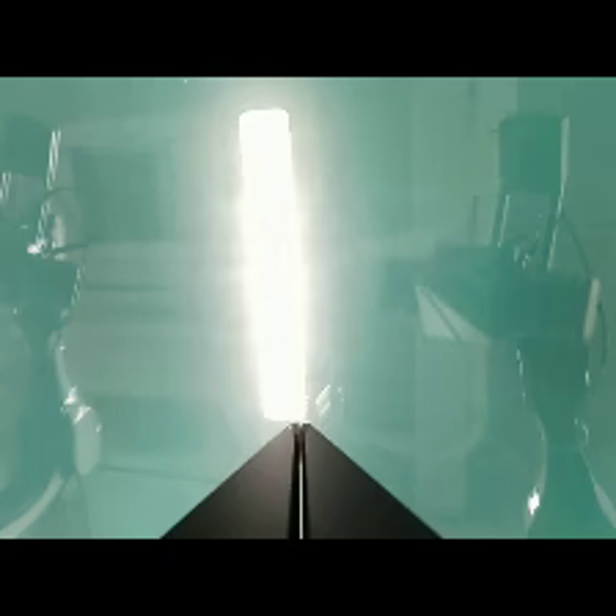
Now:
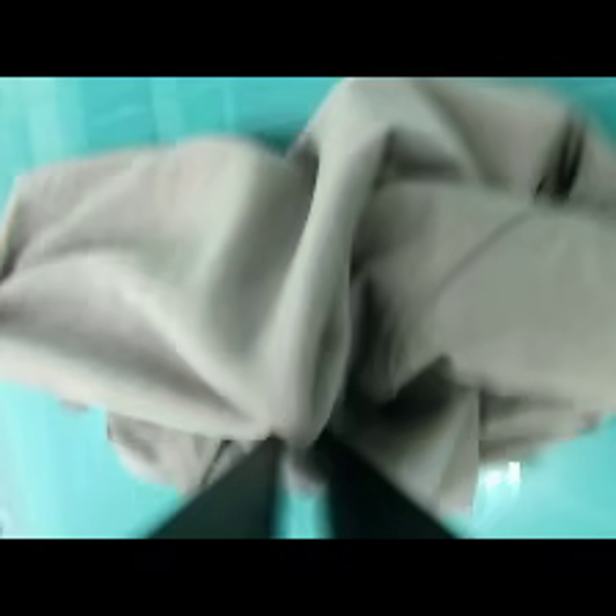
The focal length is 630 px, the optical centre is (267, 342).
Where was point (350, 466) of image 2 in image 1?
on the gripper
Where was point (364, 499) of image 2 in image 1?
on the gripper
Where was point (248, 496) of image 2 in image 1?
on the gripper
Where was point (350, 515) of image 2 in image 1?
on the gripper
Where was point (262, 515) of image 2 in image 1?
on the gripper
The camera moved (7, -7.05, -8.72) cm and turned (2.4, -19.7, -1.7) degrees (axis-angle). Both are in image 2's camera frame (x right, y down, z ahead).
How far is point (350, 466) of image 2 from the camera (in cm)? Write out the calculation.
Same point in image 1: it moves with the camera, so can't triangulate
Depth by eye ≈ 13.4 cm
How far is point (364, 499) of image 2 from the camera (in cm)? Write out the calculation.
Same point in image 1: it moves with the camera, so can't triangulate
Depth by eye ≈ 11.7 cm
